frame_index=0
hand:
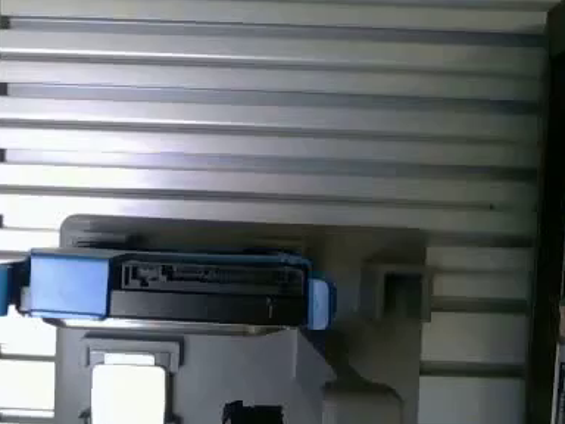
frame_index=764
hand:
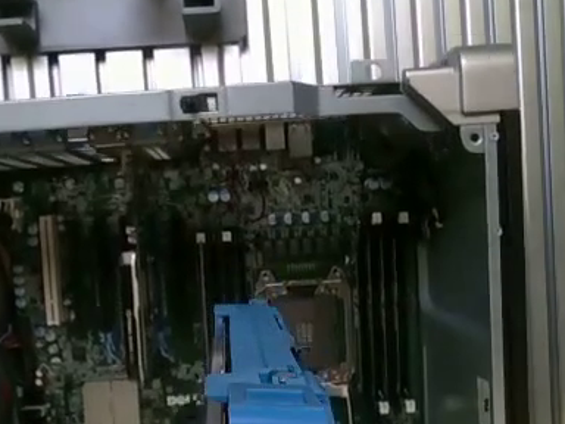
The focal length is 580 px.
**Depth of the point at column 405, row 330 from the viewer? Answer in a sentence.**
Its depth is about 47.0 centimeters.

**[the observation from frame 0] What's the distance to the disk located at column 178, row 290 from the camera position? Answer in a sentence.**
It's roughly 19.0 centimeters from the lens.

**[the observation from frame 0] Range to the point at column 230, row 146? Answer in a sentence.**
That's 34.7 centimeters.

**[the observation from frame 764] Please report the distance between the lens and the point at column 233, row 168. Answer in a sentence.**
It's about 45.4 centimeters away.

